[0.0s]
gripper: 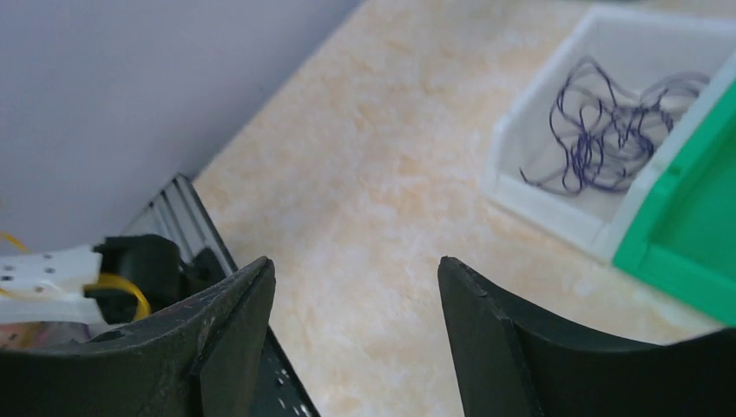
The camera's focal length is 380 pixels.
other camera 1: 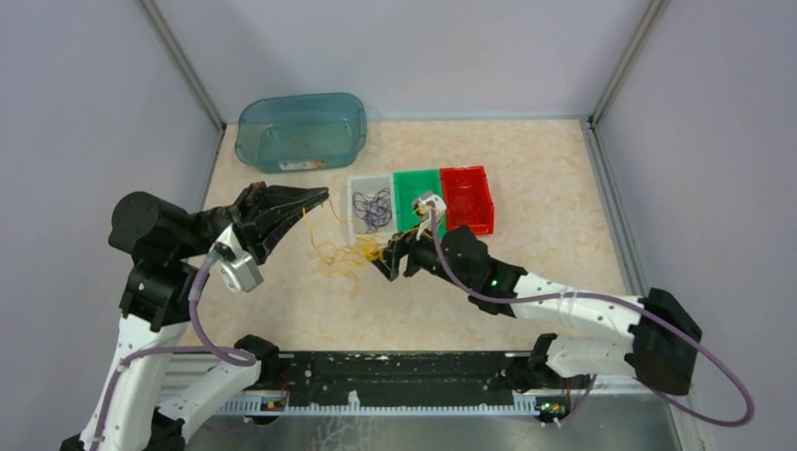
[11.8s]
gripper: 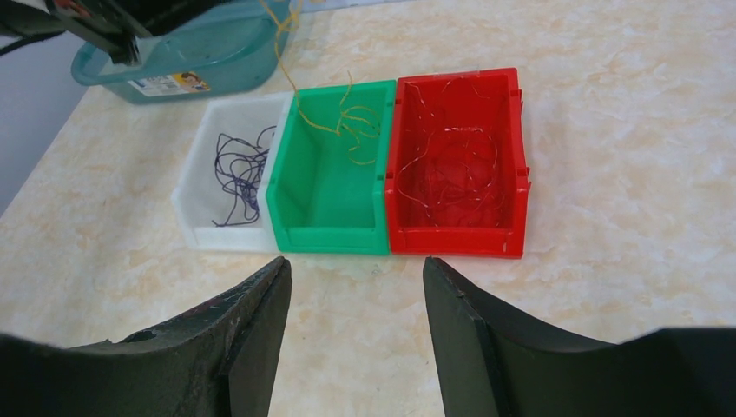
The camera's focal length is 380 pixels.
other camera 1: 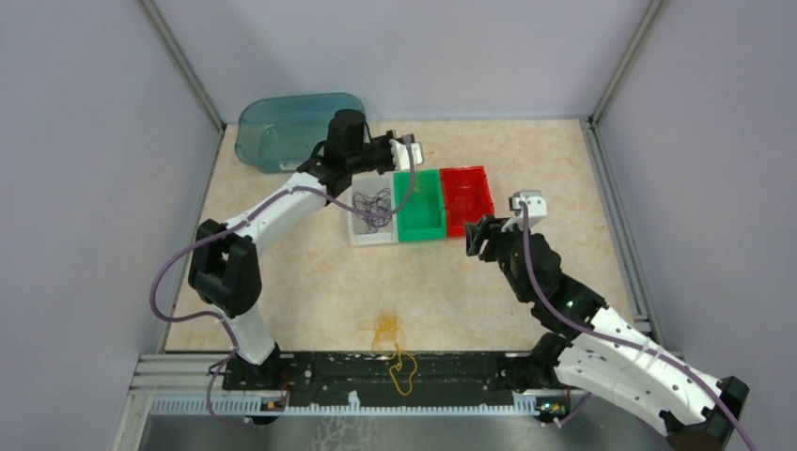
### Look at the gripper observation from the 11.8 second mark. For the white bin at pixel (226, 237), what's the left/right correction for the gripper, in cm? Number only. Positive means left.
+15.3

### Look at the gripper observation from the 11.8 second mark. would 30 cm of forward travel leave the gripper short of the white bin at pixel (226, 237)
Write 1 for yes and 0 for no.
0

